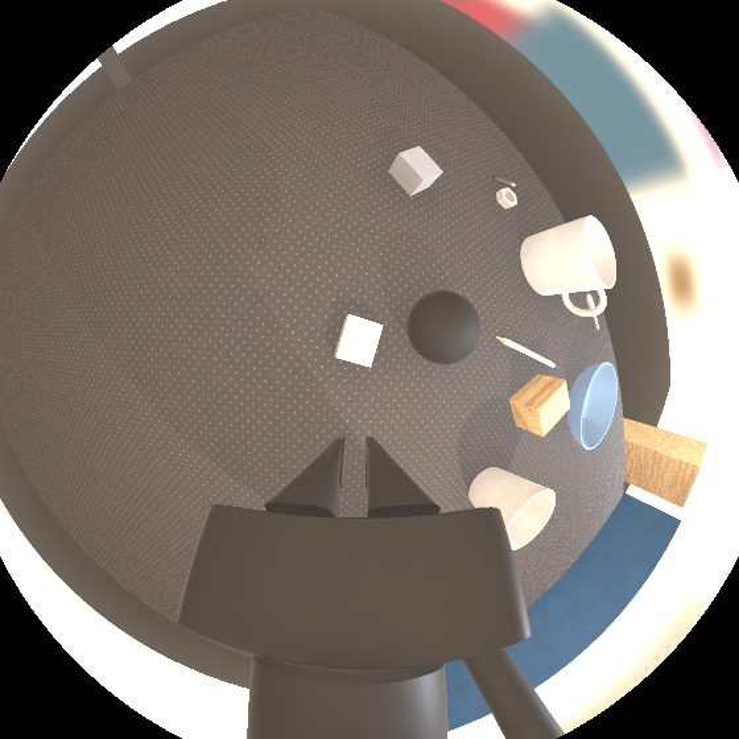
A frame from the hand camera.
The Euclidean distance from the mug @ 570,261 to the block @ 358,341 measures 248 mm.
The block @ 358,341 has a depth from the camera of 222 mm.
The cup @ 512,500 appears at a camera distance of 220 mm.
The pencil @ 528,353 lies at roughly 284 mm from the camera.
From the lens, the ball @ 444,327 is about 191 mm away.
